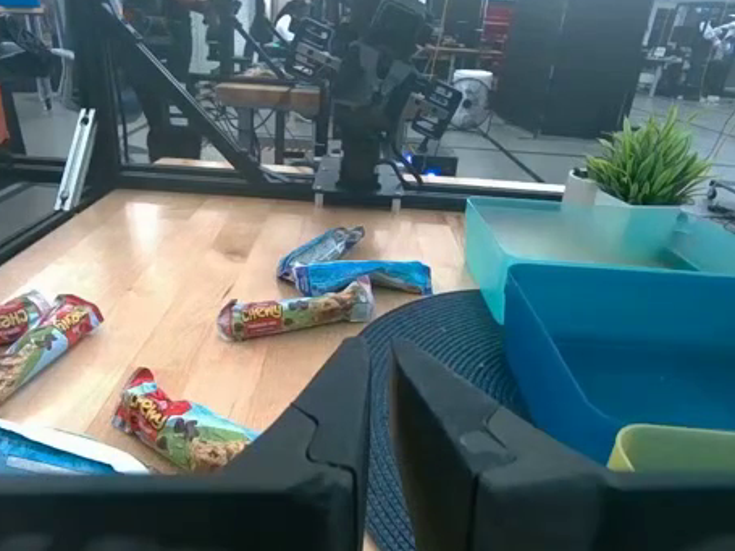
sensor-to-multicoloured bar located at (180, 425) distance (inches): 11.3
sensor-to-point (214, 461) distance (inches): 10.8
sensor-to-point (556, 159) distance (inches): 191.7
